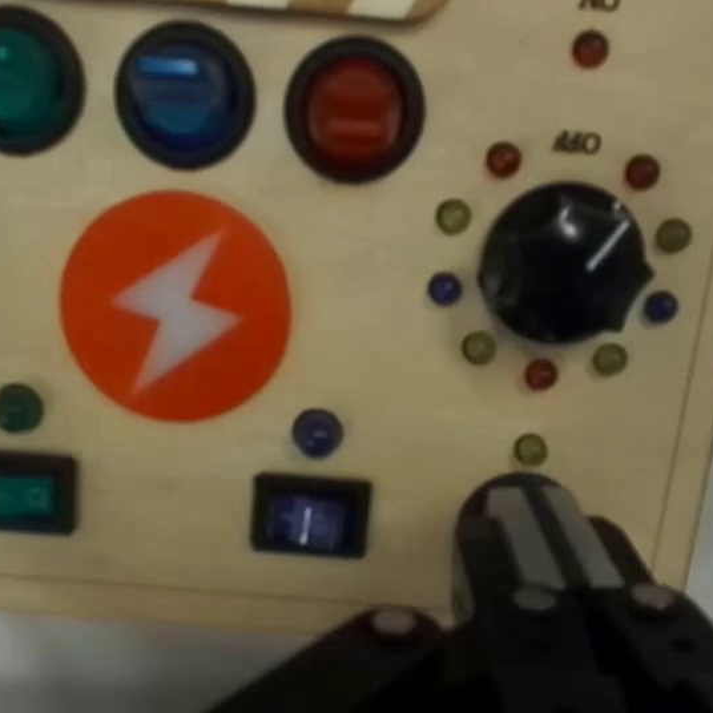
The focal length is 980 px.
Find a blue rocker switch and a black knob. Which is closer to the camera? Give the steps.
Blue rocker switch: pixel (311, 518), depth: about 17.4 cm
Black knob: pixel (566, 264), depth: about 14.6 cm
Comparison: 14.6 < 17.4
Answer: black knob
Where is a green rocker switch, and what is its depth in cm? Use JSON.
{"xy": [16, 495], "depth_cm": 17.4}
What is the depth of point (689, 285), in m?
0.162
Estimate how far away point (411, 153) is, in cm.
15.9
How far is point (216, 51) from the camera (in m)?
0.153
